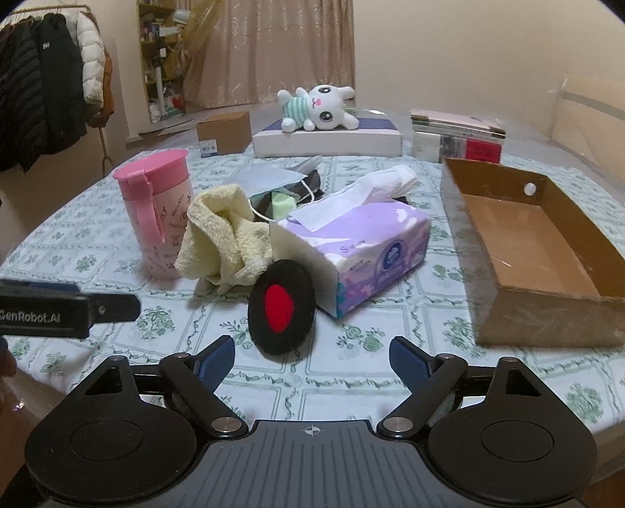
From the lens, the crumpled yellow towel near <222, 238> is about 23.7cm away.
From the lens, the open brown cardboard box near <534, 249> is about 31.3cm away.
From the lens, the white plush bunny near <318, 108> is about 59.7cm away.
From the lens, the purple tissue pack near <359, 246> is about 22.9cm away.
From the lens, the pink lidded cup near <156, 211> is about 26.1cm away.
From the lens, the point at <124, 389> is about 6.2cm away.
